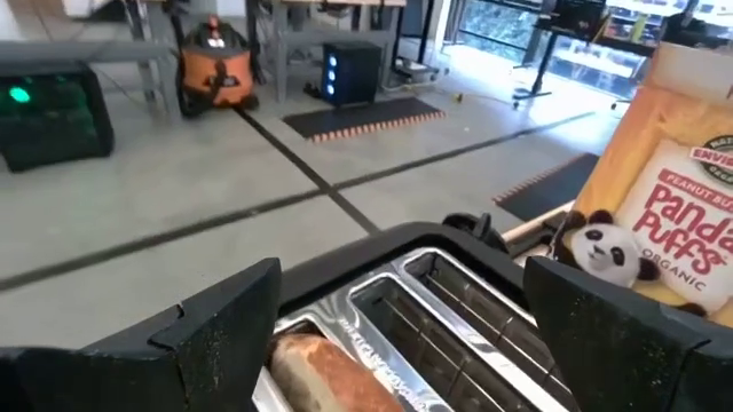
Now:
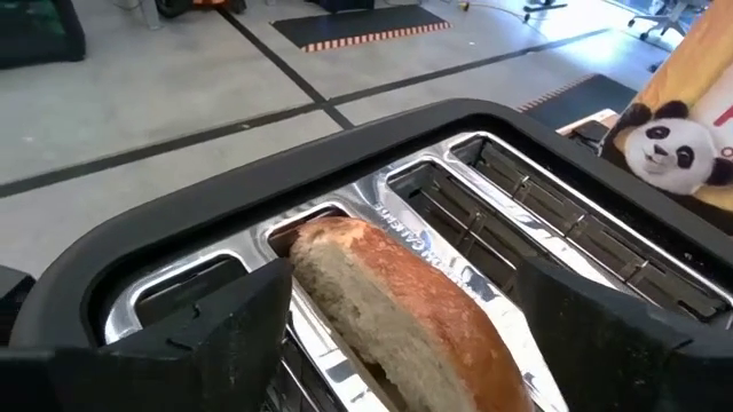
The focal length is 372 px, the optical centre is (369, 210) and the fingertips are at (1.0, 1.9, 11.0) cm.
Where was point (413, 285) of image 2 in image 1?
[348, 386]
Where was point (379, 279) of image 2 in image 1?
[325, 382]
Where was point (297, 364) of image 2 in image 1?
out of view
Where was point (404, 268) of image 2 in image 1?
[343, 374]
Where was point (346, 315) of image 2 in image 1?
[310, 408]
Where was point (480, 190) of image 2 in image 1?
[426, 302]
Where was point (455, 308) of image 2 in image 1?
[374, 403]
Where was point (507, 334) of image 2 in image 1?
out of view
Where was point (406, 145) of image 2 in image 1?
[367, 265]
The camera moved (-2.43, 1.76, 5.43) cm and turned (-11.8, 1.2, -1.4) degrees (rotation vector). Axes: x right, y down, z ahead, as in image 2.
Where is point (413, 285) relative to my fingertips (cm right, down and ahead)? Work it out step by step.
Same point in image 1: (348, 386)
Lens distortion: small
With the camera's turn undone = (348, 386) rotated by (11.8, -1.2, 1.4) degrees = (339, 299)
Shift in x = 339 − 413 = -74 px
Pixels from centre = 339 − 369 = -30 px
Depth = (focal length × move right − pixels from centre × move ahead) / shift = (372 × (-2.43) − (-30) × 5.43) / (-74) = (-903.96 − (-162.9)) / (-74) = -741.06 / (-74) = 10.0 cm
Right of the camera = (x − centre x) × depth / focal length = (413 − 369) × 10.0 / 372 = 1.2 cm
Down from the camera = (y − centre y) × depth / focal length = (285 − 210) × 10.0 / 372 = 2.0 cm
Offset = (right, down, depth) − fingertips = (1.2, 2.0, 10.0) − (1.0, 1.9, 11.0) = (0.2, 0.1, -1.0) cm
Between the fingers? yes
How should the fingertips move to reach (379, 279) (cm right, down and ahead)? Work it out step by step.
Same point in image 1: (325, 382)
Lens distortion: small
With the camera's turn undone = (325, 382) rotated by (11.8, -1.2, 1.4) degrees = (317, 295)
Shift in x = 317 − 379 = -62 px
Pixels from centre = 317 − 369 = -52 px
Depth = (focal length × move right − pixels from centre × move ahead) / shift = (372 × (-2.43) − (-52) × 5.43) / (-62) = (-903.96 − (-282.36)) / (-62) = -621.6 / (-62) = 10.0 cm
Right of the camera = (x − centre x) × depth / focal length = (379 − 369) × 10.0 / 372 = 0.3 cm
Down from the camera = (y − centre y) × depth / focal length = (279 − 210) × 10.0 / 372 = 1.9 cm
Offset = (right, down, depth) − fingertips = (0.3, 1.9, 10.0) − (1.0, 1.9, 11.0) = (-0.7, 0.0, -1.0) cm
Between the fingers? yes
